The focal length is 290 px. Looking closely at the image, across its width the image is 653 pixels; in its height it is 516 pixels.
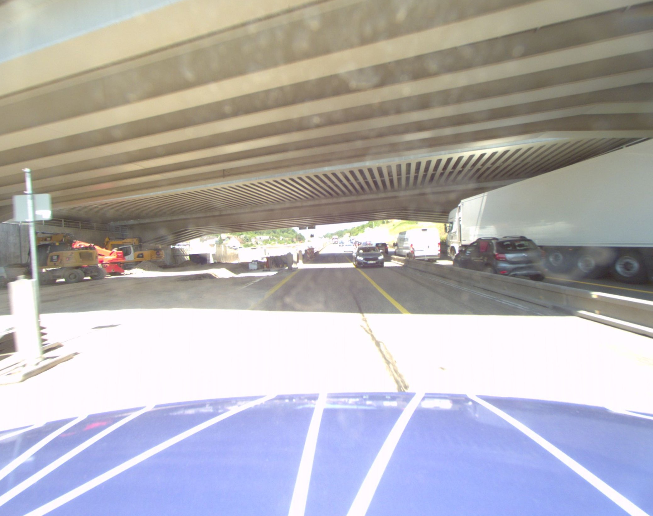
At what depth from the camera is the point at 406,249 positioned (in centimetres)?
2106

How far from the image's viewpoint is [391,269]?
56.2 ft

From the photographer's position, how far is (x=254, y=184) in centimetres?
2320

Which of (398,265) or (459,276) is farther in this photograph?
(398,265)

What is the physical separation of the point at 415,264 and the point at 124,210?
32117mm

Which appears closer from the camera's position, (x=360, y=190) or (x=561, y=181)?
(x=561, y=181)

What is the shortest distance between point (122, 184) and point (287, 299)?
1203 cm

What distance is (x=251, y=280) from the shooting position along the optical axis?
47.3ft

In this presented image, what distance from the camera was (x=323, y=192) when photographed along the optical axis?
27.9 metres

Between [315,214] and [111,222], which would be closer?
[315,214]

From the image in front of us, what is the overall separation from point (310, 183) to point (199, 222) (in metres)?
23.9

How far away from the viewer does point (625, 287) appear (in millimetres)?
8660

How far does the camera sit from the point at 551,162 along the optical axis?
22.3 m

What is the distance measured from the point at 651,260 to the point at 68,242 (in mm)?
32742

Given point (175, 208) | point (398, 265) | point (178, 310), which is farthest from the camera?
point (175, 208)

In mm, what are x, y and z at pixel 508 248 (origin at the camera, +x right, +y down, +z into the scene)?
(5751, -301, 9174)

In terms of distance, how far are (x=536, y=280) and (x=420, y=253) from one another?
1078 cm

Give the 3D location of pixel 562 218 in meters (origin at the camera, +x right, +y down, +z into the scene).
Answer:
(8.62, -1.46, 10.59)

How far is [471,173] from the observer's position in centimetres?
2388

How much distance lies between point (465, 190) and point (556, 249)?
22.7 metres

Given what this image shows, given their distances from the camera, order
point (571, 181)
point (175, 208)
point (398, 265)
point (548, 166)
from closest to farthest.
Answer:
point (571, 181), point (398, 265), point (548, 166), point (175, 208)

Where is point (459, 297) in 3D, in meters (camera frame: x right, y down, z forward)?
(3.75, 1.13, 8.22)

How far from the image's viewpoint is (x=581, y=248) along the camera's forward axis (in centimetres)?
987
